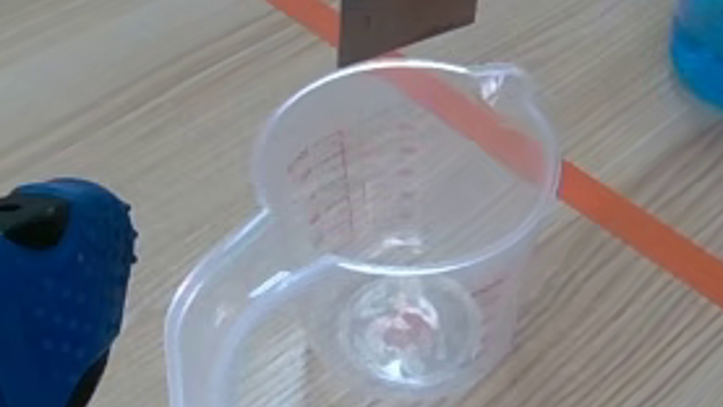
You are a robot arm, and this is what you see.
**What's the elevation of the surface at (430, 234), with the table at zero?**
It's 1.6 cm up.

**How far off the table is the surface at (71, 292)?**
It's 22.2 cm up.

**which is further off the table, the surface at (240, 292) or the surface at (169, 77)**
The surface at (240, 292) is higher.

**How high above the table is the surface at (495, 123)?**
It's 7.9 cm up.

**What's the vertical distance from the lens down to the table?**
It's 30.0 cm up.

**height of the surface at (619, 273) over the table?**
It's 0.0 cm up.

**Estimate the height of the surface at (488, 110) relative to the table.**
Its height is 8.4 cm.

